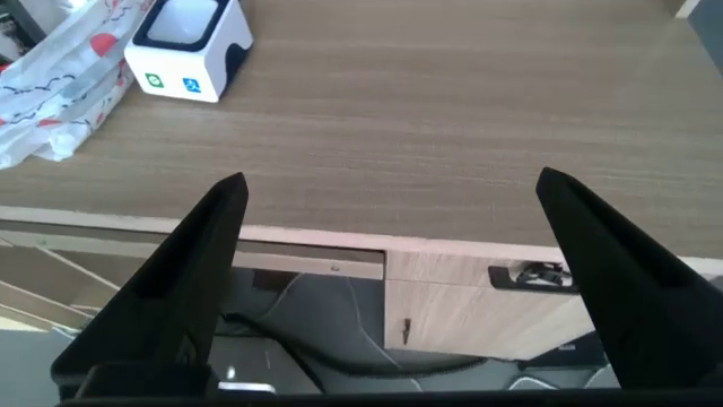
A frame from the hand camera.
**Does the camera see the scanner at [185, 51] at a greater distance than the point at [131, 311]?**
yes

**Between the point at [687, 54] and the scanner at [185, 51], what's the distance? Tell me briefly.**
Best guess: 55.5 cm.

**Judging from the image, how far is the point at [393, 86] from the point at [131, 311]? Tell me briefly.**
About 37.1 cm, straight-line.

